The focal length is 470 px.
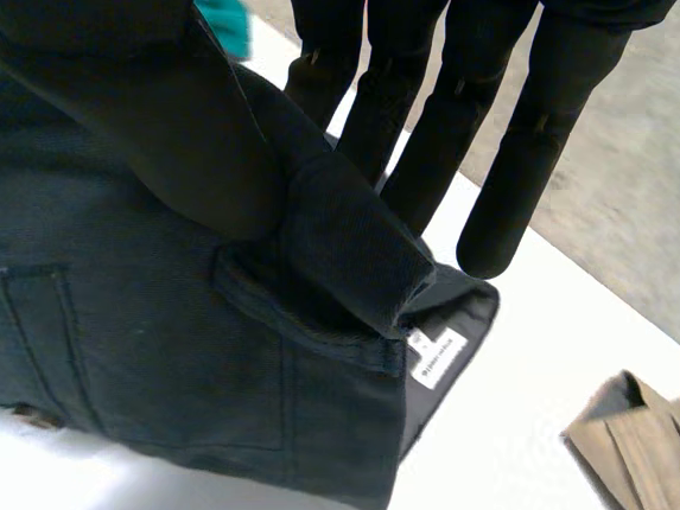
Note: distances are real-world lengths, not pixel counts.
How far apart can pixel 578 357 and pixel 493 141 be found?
1.151 feet

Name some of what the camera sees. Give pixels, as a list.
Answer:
- white label (438, 358)
- folded-over waistband (343, 259)

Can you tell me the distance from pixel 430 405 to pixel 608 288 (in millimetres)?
459

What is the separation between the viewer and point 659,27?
0.529 meters

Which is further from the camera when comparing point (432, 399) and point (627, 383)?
point (627, 383)

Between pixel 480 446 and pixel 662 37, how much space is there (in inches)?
20.52

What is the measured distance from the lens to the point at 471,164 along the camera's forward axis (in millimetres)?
686

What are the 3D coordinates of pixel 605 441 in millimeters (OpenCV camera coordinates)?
(171, 120, 298)

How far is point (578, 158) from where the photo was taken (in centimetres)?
60.7

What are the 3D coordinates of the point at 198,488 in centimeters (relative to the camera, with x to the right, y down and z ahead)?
(-6.2, 10.2, 20.1)

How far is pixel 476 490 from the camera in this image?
257 millimetres

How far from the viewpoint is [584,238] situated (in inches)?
24.80

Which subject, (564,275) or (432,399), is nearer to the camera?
(432,399)

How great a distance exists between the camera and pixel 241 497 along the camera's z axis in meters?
0.204

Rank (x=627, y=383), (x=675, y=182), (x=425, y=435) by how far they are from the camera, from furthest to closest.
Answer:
(x=675, y=182)
(x=627, y=383)
(x=425, y=435)

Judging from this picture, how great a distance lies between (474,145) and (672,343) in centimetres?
35.2

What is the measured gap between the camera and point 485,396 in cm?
31.8

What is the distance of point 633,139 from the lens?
0.570 m
